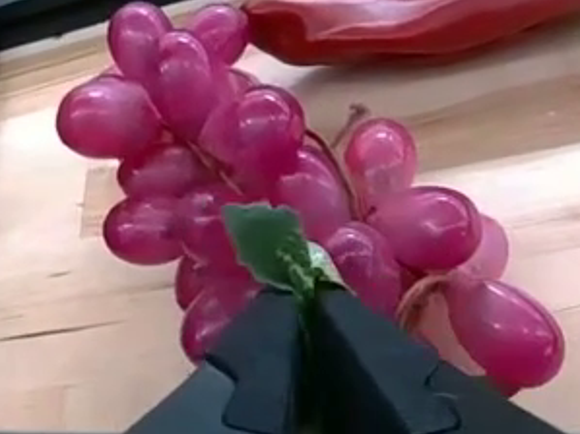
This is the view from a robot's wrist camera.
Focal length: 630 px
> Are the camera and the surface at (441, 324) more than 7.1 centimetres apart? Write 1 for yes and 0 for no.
1
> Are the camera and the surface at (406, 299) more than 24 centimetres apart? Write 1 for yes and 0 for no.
0
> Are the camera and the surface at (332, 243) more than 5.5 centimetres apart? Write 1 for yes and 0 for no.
1
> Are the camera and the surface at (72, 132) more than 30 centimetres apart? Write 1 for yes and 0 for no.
0
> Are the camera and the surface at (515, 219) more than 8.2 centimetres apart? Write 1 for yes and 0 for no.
1
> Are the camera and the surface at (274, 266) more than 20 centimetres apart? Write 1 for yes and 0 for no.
0
